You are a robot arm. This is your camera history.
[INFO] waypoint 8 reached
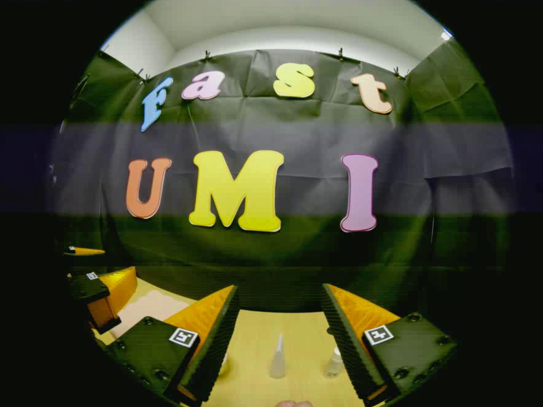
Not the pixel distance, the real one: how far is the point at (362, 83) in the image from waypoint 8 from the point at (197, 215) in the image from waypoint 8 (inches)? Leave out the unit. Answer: 42.2
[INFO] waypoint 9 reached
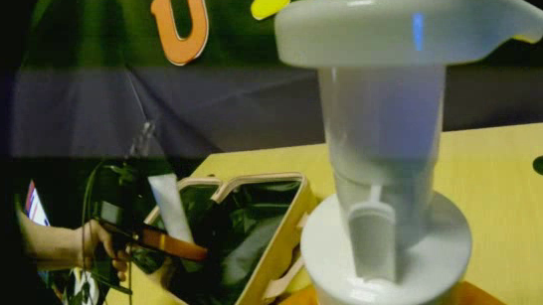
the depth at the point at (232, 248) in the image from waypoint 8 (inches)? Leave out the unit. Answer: 30.6
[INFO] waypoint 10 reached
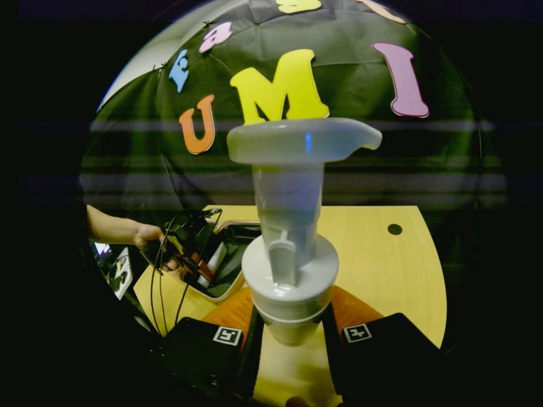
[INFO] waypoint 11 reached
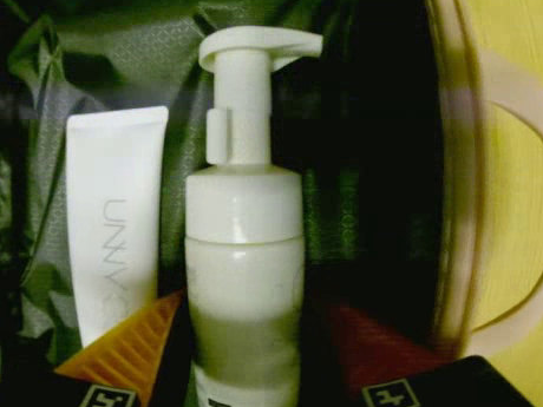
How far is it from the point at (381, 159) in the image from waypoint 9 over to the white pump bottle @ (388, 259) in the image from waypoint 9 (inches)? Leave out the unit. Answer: 1.0
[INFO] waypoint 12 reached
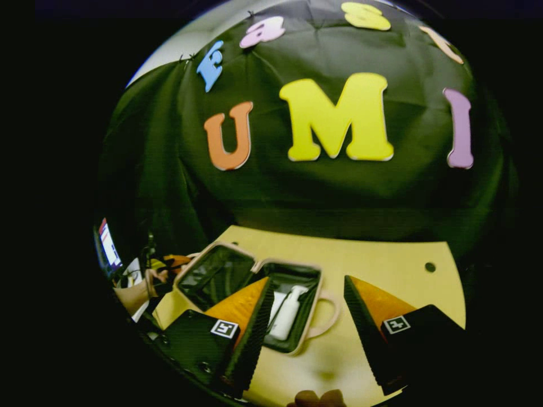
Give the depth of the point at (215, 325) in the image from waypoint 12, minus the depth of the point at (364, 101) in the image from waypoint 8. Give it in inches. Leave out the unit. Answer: -28.0
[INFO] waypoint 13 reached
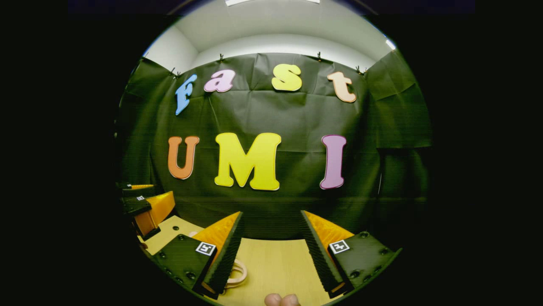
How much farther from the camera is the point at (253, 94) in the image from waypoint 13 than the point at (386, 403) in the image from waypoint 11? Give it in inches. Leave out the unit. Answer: 26.8
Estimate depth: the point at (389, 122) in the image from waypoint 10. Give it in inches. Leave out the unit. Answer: 20.6
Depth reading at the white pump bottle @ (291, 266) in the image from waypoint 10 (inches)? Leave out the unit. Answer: 2.6
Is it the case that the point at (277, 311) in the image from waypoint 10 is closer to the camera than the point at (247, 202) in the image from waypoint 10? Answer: Yep
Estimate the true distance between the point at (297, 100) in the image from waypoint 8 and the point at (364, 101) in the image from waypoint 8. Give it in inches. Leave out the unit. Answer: 13.1
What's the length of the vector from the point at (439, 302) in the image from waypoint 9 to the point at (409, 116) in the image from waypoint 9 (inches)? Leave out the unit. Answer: 2.1
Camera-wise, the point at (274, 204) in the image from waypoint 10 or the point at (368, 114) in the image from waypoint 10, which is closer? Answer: point at (274, 204) in the image from waypoint 10
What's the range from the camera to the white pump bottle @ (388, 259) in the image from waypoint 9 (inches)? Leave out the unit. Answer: 2.6
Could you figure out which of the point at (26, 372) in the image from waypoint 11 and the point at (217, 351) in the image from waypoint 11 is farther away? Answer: point at (217, 351) in the image from waypoint 11
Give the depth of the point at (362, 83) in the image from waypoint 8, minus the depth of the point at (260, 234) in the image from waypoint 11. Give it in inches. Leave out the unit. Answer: 26.4
